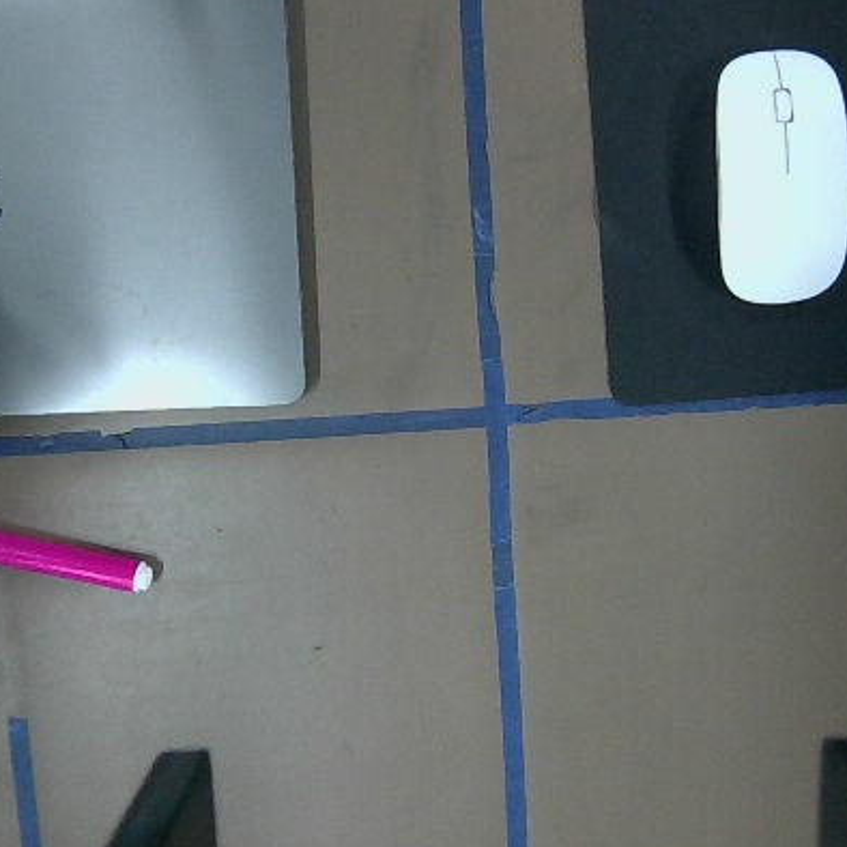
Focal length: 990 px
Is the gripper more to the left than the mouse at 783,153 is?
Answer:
Yes.
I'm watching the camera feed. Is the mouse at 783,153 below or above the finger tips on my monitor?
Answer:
Above.
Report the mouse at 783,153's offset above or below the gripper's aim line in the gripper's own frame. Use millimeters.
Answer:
144mm up.
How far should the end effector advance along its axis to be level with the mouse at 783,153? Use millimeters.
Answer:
295mm.
